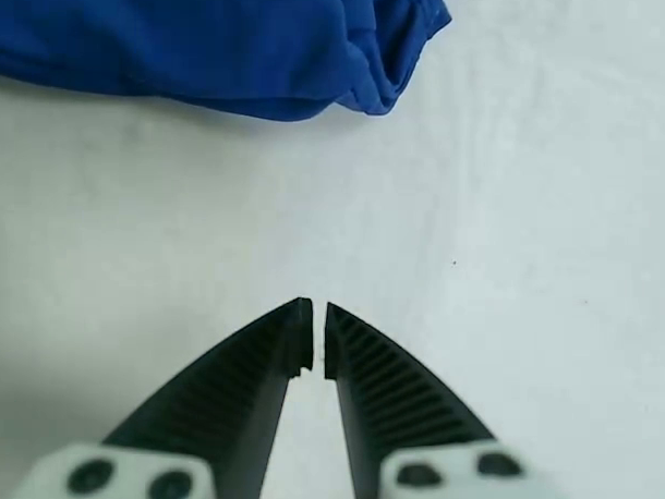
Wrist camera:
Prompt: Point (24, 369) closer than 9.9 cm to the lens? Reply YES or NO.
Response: NO

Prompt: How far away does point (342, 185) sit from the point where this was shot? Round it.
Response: I'd say 18 cm.

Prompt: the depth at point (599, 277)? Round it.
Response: It's roughly 19 cm from the lens.

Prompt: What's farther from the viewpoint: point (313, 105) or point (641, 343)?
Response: It's point (641, 343).

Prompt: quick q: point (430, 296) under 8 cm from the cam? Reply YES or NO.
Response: NO

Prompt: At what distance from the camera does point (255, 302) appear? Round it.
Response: About 19 cm from the camera.

